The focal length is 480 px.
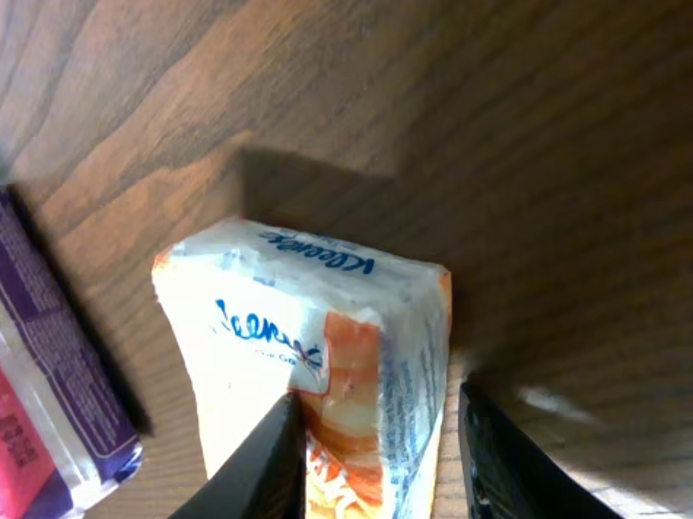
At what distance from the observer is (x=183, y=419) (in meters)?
0.172

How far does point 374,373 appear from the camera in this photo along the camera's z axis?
7.4 centimetres

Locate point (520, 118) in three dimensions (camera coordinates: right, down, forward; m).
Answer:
(0.026, -0.021, 0.069)

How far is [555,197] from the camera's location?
0.230 feet

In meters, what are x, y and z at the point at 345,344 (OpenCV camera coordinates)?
(0.000, 0.013, 0.075)

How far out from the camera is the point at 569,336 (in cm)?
7.6

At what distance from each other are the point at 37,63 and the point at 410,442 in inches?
5.84

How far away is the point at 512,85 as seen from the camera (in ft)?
0.223

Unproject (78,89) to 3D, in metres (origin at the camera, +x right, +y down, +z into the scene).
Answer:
(-0.075, -0.047, 0.135)

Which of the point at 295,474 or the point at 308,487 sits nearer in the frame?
the point at 295,474

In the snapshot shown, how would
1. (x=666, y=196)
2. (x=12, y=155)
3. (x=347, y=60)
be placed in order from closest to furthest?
(x=666, y=196)
(x=347, y=60)
(x=12, y=155)

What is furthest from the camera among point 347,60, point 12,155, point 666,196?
point 12,155

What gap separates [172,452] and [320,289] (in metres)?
0.144

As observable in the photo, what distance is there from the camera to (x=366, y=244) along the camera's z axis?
9.5 centimetres

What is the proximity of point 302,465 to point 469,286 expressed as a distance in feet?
0.135

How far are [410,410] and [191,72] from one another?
85mm

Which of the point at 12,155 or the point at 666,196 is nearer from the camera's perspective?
the point at 666,196

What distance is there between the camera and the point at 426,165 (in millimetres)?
81

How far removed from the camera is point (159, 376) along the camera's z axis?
0.169m

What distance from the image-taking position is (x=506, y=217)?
0.076 metres

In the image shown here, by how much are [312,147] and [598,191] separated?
0.053 metres

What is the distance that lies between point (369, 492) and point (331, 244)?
0.047m

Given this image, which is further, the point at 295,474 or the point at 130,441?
the point at 130,441
